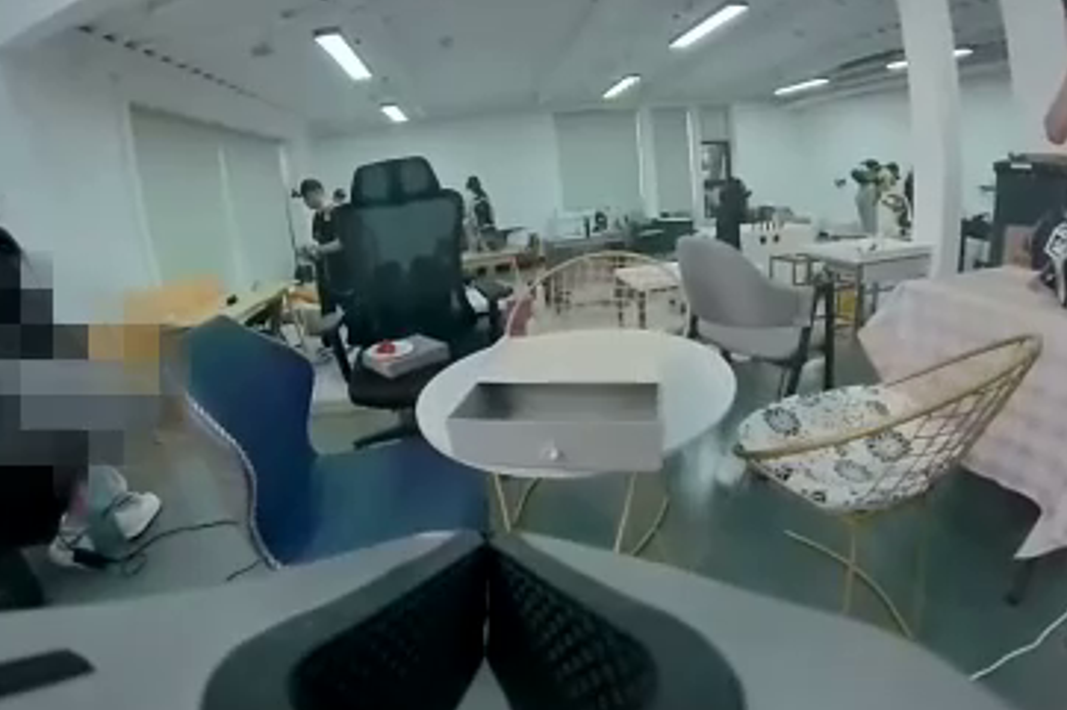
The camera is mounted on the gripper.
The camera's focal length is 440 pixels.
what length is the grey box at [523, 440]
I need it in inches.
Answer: A ruler laid along the grey box at [523, 440] would read about 9.1 inches.
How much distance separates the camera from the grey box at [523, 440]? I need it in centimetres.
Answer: The camera sees the grey box at [523, 440] at a depth of 46.7 centimetres.
